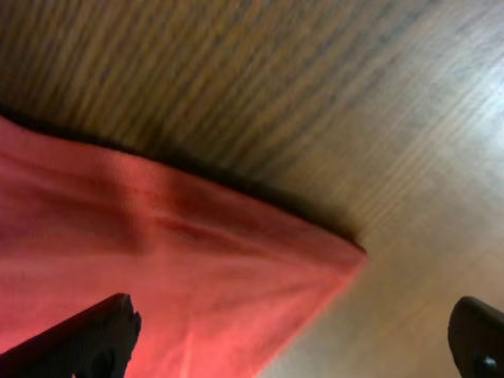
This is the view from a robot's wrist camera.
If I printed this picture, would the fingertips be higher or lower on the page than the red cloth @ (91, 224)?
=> lower
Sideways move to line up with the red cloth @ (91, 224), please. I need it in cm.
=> left: 6.4
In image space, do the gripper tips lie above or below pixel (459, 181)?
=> below
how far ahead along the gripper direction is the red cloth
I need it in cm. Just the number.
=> 2.1
